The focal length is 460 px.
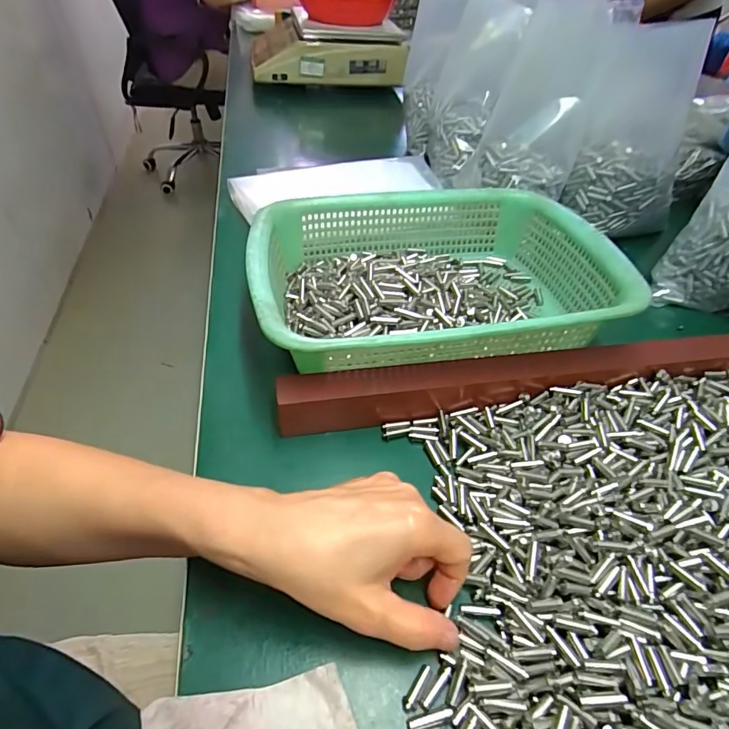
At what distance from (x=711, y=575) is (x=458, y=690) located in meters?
0.163

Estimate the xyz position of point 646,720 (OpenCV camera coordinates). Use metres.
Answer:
(0.128, 0.162, 0.206)

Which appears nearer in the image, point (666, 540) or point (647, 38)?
point (666, 540)

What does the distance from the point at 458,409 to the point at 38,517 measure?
27.2 cm

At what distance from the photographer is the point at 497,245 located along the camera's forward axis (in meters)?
0.501

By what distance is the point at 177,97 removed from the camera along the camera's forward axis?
214.9 centimetres

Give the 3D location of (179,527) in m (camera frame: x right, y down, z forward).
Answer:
(-0.090, 0.080, 0.223)

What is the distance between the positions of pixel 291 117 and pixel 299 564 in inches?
40.57

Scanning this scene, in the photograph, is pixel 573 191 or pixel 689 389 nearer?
pixel 689 389

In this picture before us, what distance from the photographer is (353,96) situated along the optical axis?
3.269ft

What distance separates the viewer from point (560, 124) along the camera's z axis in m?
0.530

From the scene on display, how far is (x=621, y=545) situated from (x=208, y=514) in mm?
229

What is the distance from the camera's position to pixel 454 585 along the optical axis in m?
0.243

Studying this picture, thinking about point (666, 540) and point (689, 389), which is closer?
point (666, 540)

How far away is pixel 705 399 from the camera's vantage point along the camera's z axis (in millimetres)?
353

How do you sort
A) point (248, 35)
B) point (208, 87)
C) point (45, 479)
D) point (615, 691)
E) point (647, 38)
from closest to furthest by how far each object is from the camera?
point (615, 691), point (45, 479), point (647, 38), point (248, 35), point (208, 87)

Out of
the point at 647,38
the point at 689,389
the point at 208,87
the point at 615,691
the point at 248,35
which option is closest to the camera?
the point at 615,691

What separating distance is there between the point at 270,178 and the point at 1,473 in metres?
0.456

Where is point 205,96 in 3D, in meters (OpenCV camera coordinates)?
(-0.769, -1.295, 2.202)

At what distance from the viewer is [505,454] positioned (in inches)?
12.44

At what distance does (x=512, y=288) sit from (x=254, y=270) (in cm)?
26.4

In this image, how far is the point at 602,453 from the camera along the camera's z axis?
312 mm

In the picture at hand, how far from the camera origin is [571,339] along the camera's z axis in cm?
35.5
